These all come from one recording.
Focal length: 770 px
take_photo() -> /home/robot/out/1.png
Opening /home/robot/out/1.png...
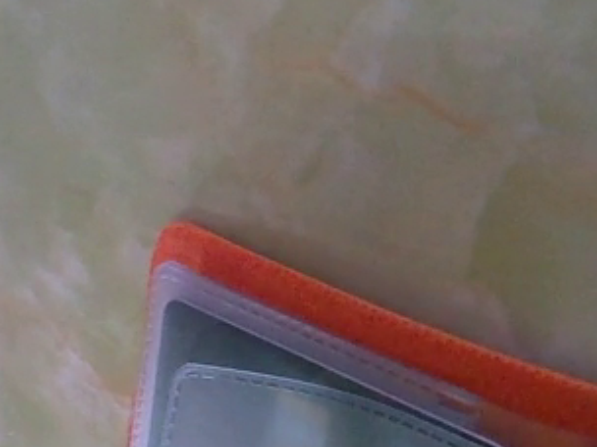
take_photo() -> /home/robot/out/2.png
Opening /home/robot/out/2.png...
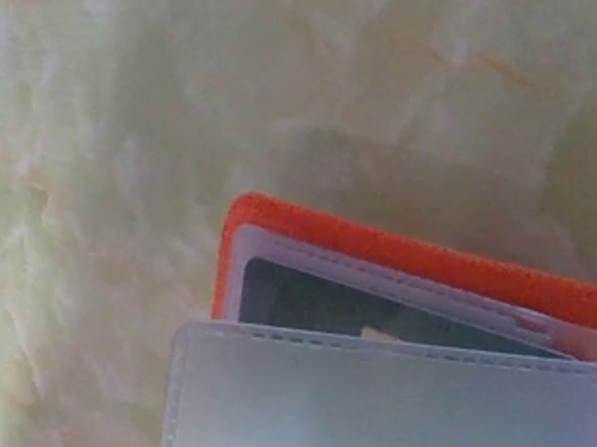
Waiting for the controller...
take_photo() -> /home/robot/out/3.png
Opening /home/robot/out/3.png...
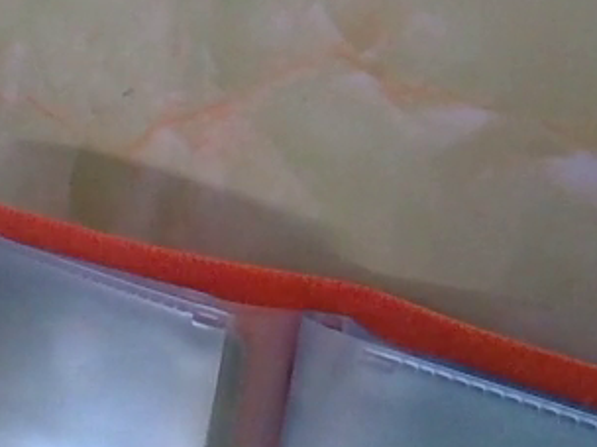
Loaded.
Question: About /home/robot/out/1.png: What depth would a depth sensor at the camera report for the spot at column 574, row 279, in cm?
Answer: ~8.6 cm

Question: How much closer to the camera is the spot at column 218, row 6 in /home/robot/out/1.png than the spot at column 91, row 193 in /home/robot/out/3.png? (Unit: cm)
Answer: 2.6 cm

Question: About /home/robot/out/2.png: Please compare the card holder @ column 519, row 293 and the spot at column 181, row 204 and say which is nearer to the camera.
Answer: the card holder @ column 519, row 293

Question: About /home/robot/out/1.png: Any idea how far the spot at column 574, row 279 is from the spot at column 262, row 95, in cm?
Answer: ~4.8 cm

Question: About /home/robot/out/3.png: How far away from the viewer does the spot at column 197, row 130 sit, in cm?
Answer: ~12.3 cm

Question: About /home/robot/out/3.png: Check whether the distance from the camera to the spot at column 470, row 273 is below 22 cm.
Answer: yep

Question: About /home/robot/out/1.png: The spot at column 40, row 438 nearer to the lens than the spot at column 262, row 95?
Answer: nope

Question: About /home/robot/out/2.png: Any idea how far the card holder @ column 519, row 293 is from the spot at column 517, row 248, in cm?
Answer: ~0.9 cm

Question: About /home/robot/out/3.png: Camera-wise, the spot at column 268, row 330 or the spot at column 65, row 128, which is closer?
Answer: the spot at column 268, row 330

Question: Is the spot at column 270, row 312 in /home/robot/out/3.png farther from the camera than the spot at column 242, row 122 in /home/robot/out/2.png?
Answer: nope

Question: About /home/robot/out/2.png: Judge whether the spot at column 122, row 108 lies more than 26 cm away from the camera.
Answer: nope

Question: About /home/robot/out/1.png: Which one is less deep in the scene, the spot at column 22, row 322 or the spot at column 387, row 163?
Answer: the spot at column 387, row 163

